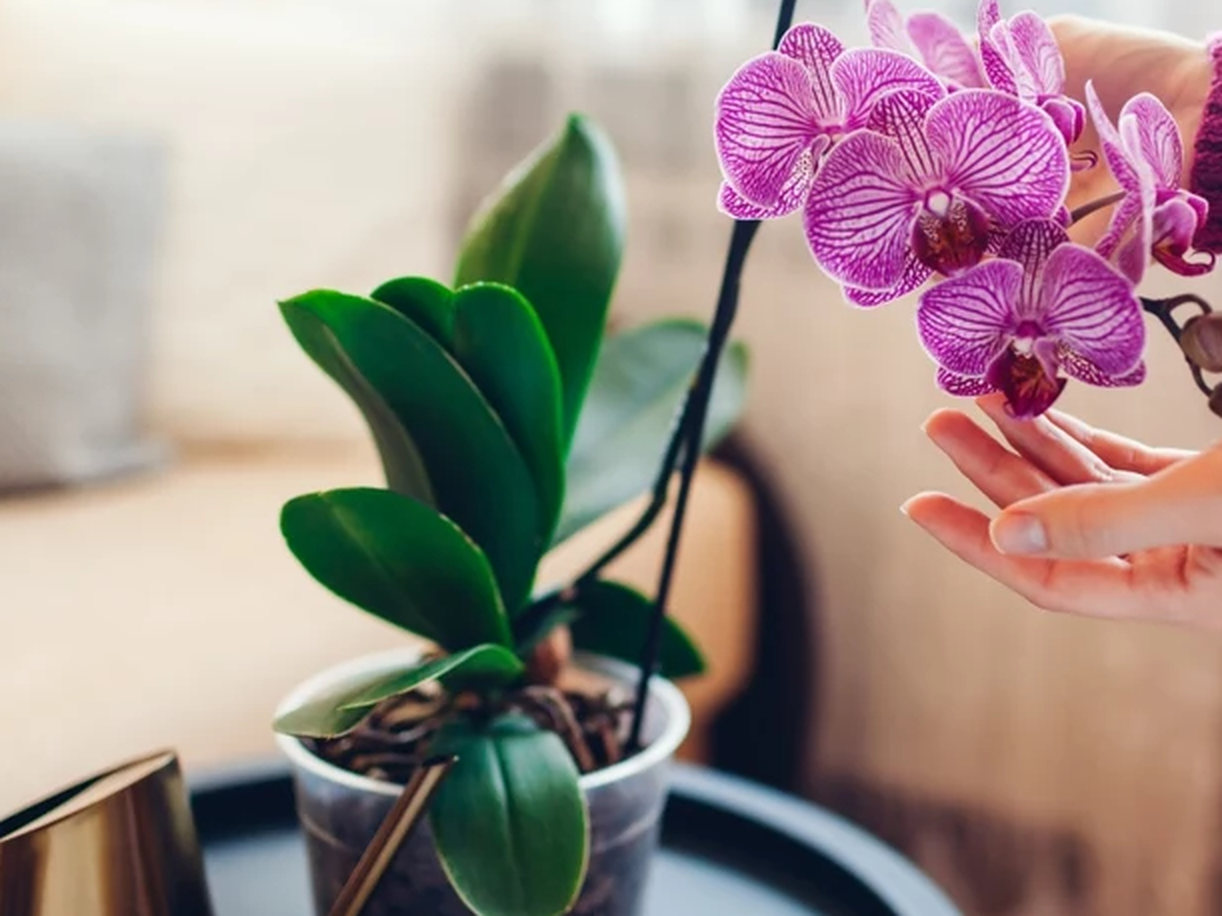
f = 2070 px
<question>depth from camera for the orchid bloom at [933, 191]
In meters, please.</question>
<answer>It's about 0.577 meters away.</answer>
